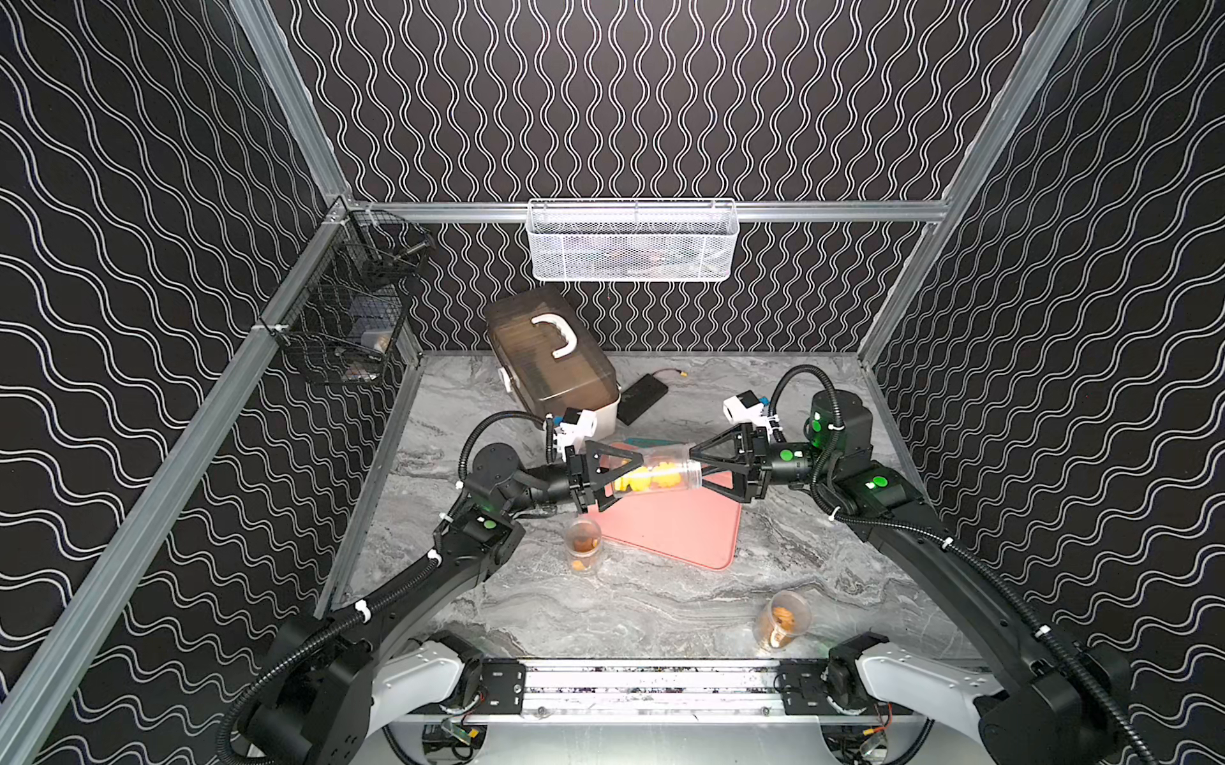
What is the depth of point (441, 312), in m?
1.179
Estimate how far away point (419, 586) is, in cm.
50.4
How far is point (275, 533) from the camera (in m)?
0.762
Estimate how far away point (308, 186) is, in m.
0.867
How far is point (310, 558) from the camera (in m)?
0.862
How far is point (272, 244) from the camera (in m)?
0.767
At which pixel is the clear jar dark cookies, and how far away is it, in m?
(583, 535), 0.926 m
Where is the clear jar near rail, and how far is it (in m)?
(784, 618), 0.773 m
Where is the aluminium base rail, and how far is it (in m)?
(792, 688), 0.753 m
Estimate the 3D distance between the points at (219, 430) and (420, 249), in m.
0.474
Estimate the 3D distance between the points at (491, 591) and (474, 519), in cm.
30.6
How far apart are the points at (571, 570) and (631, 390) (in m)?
0.436
